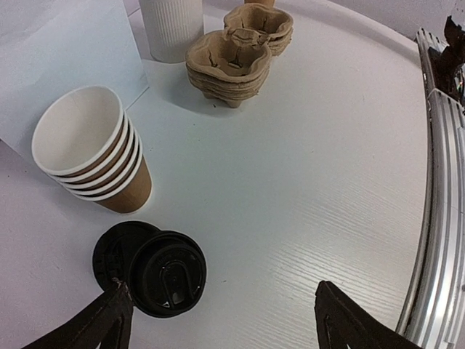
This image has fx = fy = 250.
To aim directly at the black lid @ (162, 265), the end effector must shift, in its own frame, down.
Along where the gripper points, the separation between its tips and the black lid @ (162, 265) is 8.9 centimetres.
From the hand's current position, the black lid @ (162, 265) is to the left.
